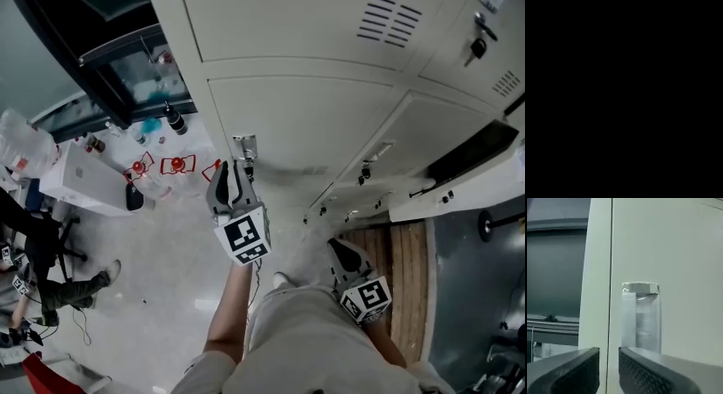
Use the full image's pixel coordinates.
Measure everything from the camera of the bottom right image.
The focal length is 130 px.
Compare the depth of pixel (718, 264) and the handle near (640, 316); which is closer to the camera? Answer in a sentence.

Of pixel (718, 264) and the handle near (640, 316), the one in front from the camera's view is the handle near (640, 316).

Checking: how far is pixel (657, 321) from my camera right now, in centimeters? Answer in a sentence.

The distance between the lens and pixel (657, 321) is 13.9 centimeters.

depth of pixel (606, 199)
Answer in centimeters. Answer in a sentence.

Pixel (606, 199) has a depth from the camera of 15.8 centimeters.

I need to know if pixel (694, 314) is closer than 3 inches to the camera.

No

